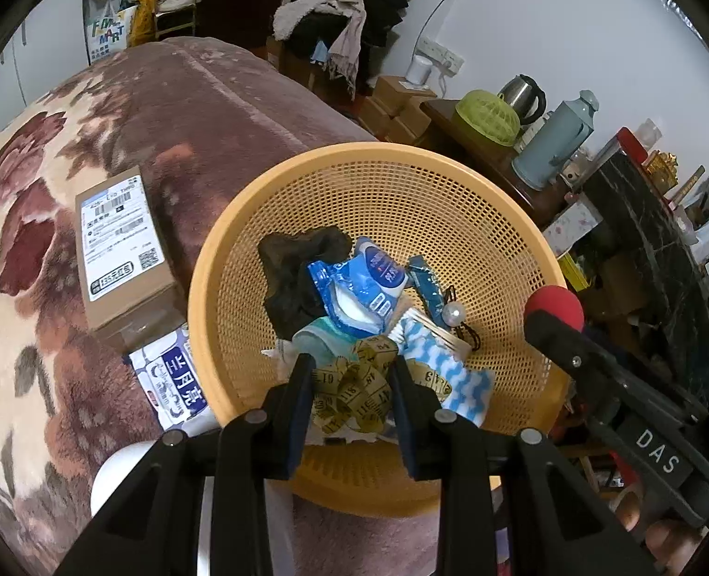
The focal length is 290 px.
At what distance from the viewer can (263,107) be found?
37.1cm

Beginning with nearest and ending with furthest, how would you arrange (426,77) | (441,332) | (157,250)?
(157,250) < (441,332) < (426,77)

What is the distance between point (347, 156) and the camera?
0.744 feet

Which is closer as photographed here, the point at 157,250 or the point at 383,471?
the point at 383,471

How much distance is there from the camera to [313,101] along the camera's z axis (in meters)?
0.45

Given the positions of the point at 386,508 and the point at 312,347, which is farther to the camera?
the point at 312,347

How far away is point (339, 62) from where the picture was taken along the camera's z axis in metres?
1.03

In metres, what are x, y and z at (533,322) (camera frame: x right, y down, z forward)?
(0.088, 0.017, 0.120)

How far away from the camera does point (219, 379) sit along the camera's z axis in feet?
0.45

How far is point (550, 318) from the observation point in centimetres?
11.3

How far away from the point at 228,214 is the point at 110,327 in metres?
0.13

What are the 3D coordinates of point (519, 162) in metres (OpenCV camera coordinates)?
(0.494, -0.381, 0.701)

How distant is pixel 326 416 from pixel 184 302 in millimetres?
171

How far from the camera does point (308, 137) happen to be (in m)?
0.35

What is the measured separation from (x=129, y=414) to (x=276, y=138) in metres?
0.36

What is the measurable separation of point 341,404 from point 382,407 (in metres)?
0.02

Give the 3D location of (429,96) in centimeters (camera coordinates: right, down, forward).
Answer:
(36.3, -92.7, 113.4)

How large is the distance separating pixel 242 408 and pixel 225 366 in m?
0.03

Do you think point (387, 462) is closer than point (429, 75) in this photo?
Yes

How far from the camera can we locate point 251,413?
7.9 centimetres

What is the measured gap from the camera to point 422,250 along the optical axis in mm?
292

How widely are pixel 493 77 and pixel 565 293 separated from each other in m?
1.32

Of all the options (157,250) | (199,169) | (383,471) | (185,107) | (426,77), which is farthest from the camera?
(426,77)
